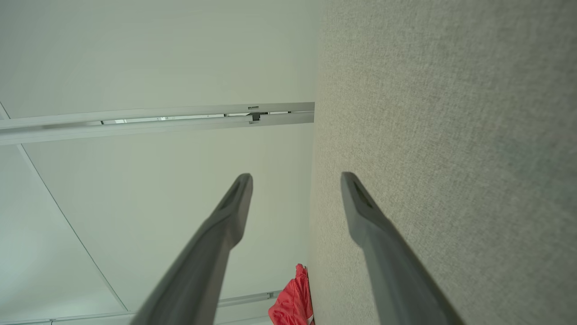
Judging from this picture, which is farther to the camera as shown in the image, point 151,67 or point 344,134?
point 151,67

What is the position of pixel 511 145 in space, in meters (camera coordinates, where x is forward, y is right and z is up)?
(0.099, 0.104, 0.008)

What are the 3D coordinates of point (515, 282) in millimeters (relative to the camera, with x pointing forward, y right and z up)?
(101, 110, -59)

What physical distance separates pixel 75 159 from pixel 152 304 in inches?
31.66

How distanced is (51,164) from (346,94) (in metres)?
0.820

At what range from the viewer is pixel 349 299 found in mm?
293

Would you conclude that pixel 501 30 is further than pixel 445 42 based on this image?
No

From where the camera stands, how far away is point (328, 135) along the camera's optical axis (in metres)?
0.340

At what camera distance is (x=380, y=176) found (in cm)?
20.3

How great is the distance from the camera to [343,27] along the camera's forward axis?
27.2 cm

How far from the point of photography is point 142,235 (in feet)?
2.540

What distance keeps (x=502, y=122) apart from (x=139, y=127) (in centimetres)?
75.4

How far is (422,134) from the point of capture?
5.96 inches

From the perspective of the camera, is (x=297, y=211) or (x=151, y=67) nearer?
(x=151, y=67)

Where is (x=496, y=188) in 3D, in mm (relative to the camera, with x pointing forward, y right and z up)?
(108, 104, -14)

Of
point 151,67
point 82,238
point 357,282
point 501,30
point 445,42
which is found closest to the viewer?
point 501,30

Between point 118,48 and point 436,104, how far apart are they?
2.408 ft

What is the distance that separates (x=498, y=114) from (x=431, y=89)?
46mm

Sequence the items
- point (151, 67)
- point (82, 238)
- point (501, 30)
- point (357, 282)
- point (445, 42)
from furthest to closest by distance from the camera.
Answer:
point (82, 238) > point (151, 67) > point (357, 282) > point (445, 42) > point (501, 30)

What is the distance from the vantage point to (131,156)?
649 millimetres

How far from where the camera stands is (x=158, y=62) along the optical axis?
0.604 metres

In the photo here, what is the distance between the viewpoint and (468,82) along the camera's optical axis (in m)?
0.117
